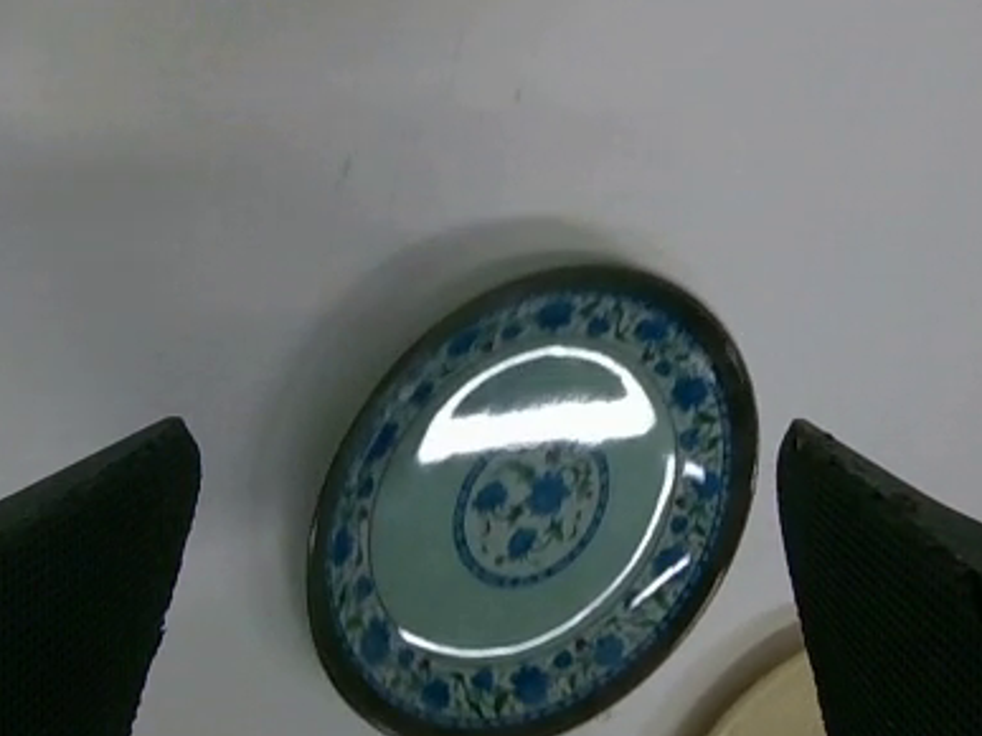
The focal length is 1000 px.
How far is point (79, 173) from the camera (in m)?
0.212
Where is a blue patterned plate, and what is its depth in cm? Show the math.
Position in the image: (534, 503)
Endpoints: (386, 728), (678, 291)
Span in the image = sqrt((678 - 386)^2 + (728 - 291)^2) = 526 px
True span ≈ 14.8 cm
Distance = focal length * true span / span in the image = 1000 * 14.8 / 526 = 28.1 cm
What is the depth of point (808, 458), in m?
0.129
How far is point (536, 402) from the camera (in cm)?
28.6
